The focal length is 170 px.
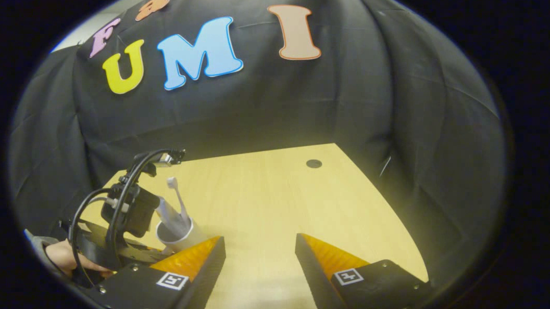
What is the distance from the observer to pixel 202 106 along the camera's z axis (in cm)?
59.2

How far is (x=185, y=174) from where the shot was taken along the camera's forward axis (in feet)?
1.885

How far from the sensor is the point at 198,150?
68.8 cm

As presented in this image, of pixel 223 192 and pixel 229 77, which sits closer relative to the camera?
pixel 223 192

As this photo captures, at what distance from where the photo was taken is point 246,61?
0.496 metres

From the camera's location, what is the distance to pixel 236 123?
629 millimetres

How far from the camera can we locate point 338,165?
53.5cm

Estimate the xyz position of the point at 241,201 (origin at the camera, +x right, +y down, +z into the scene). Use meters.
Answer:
(-0.085, 0.140, 0.416)

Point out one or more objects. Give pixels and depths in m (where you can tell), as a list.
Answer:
- table (277,194): 0.434 m
- tube (164,210)
- cup (181,233)
- toothbrush (174,186)

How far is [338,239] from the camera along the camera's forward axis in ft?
0.931

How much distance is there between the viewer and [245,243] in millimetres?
290

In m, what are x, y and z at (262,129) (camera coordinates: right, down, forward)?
(-0.046, -0.112, 0.643)

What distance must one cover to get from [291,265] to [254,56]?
669mm

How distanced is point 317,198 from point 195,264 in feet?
1.191

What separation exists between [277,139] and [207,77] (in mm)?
393

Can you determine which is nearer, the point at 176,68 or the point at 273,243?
the point at 273,243

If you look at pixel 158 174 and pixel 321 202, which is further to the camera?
pixel 158 174

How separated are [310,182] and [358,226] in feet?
0.659
